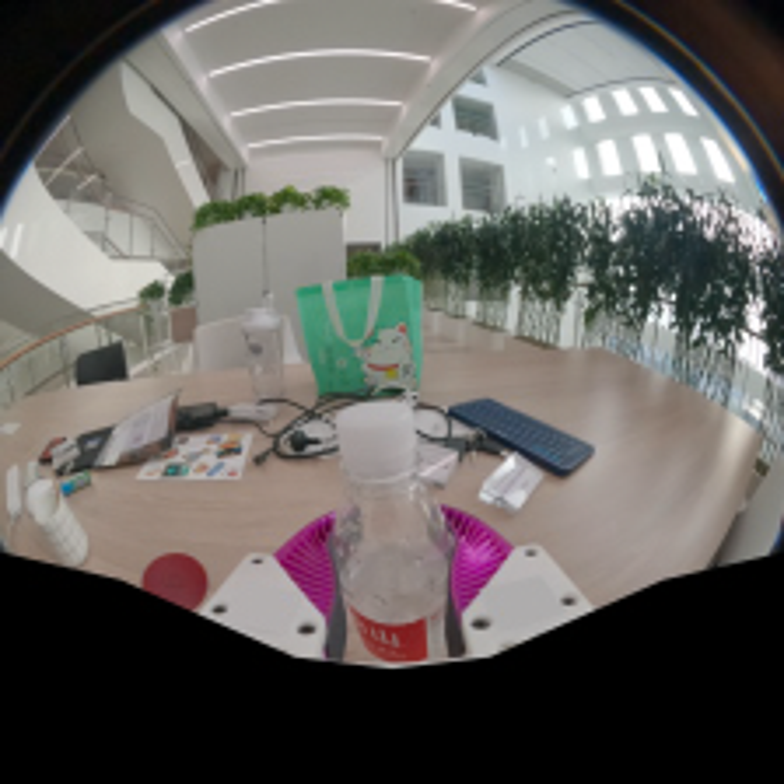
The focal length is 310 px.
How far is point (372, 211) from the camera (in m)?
6.206
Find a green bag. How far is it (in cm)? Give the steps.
Pixel: (362, 334)
Edges: (304, 338), (416, 330)
Apparent span = sqrt((416 - 304)^2 + (338 - 330)^2) = 112 px
Real span ≈ 23.5 cm
Distance = focal length * real span / apparent span = 310 * 23.5 / 112 = 65.0 cm
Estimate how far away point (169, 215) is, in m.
3.681
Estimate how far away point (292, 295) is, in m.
2.534
